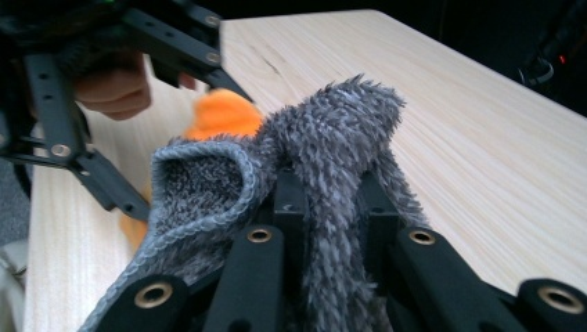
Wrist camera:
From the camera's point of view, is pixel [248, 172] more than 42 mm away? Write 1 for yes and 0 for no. 1
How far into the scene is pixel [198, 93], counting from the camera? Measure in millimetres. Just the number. 344
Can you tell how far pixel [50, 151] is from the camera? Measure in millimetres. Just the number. 123
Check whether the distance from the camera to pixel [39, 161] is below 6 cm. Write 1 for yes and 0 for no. 0
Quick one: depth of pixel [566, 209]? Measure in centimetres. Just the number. 26.9
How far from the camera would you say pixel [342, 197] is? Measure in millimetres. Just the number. 76
